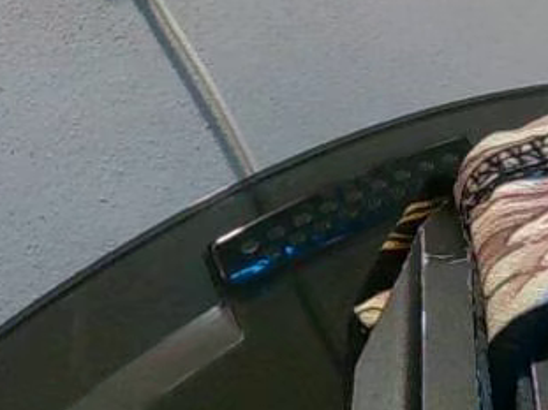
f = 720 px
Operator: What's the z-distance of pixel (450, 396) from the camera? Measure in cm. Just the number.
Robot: 7.0
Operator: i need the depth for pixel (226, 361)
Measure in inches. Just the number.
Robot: 14.5
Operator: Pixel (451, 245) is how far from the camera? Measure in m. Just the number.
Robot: 0.085
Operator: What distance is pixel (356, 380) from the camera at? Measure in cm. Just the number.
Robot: 7.6
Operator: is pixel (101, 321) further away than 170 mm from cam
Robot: yes
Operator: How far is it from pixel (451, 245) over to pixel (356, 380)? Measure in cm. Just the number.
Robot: 2.0
